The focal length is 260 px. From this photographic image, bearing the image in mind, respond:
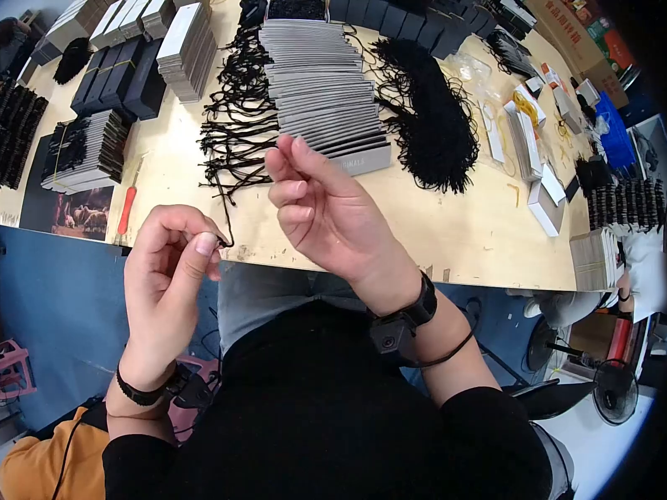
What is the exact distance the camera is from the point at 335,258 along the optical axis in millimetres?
201

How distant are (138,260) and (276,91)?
0.875 ft

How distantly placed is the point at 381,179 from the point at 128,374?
1.144 ft

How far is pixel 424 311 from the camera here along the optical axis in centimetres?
23.1

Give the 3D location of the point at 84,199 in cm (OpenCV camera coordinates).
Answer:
(-36.7, -7.8, 24.0)

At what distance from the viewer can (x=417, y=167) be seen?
324 mm

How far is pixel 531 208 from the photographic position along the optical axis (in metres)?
0.37

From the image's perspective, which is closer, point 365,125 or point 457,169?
point 365,125

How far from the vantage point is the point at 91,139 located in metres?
0.19

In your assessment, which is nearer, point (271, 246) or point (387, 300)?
point (387, 300)

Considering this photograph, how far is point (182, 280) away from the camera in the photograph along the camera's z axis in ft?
0.46

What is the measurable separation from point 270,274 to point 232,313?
0.10m

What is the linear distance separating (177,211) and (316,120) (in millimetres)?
212

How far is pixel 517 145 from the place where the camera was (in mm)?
367

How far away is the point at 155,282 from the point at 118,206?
22.6cm

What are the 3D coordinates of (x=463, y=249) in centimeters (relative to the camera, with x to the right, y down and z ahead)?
(18.9, 0.0, 33.6)

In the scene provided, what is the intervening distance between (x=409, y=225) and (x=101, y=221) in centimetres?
42.4

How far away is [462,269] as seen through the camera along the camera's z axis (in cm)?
33.4

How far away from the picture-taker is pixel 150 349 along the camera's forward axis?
131 millimetres

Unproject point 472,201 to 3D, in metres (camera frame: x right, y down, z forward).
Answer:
(0.214, -0.072, 0.344)
